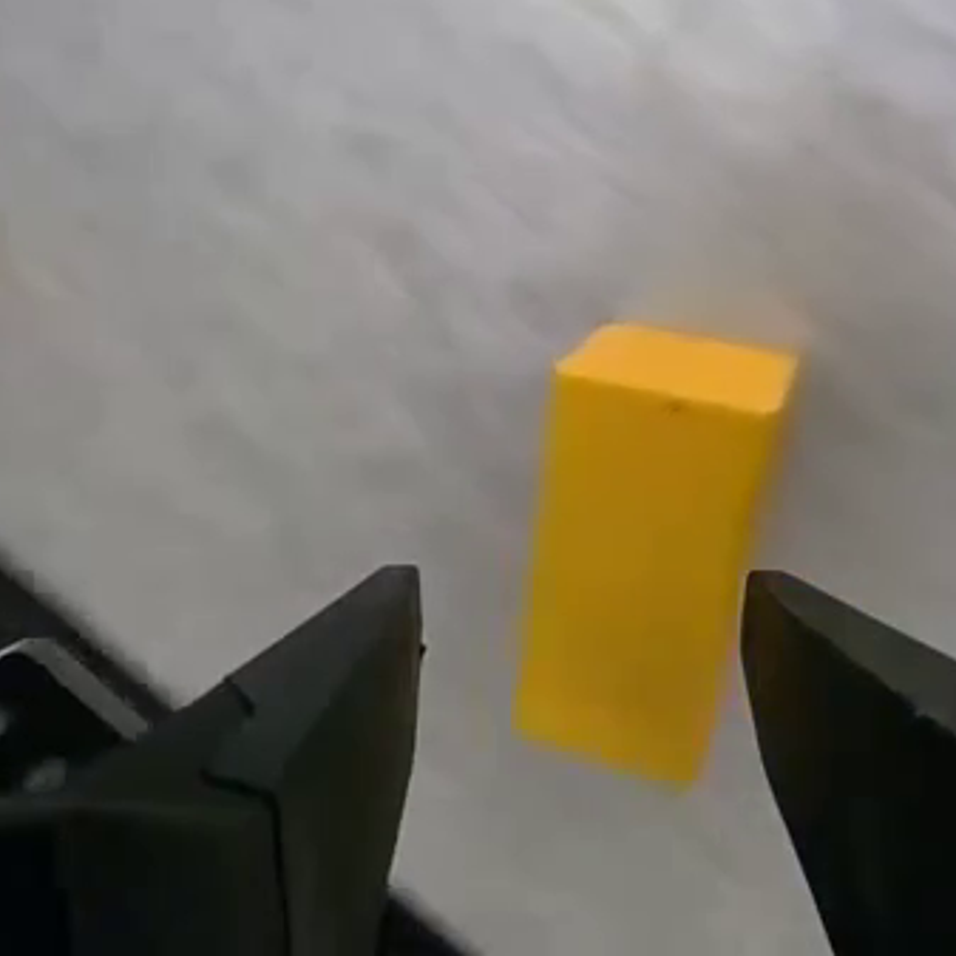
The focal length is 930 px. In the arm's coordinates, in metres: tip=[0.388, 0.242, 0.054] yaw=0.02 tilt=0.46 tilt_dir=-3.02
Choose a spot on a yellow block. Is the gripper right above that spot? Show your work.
Yellow block: at (670, 401)
Where the gripper would land: (630, 553)
Gap right in the image ≈ 0.002 m
Gap up in the image ≈ 0.022 m
Image right, in the arm's axes = (cos(yaw), sin(yaw)) = (cos(0.02), sin(0.02)) = (1.000, 0.020)
Image up, in the arm's axes = (-sin(yaw), cos(yaw)) = (-0.020, 1.000)
Move = gap right · image right + gap up · image up = 0.002 · (1.000, 0.020) + 0.022 · (-0.020, 1.000) = (0.002, 0.022) m
Target = tip + move = (0.388, 0.242) + (0.002, 0.022) = (0.390, 0.264) m
Length of the move = √(0.002² + 0.022²) = 0.022 m
Lined up (within 0.02 m)? 0.022 ≥ 0.02, so no
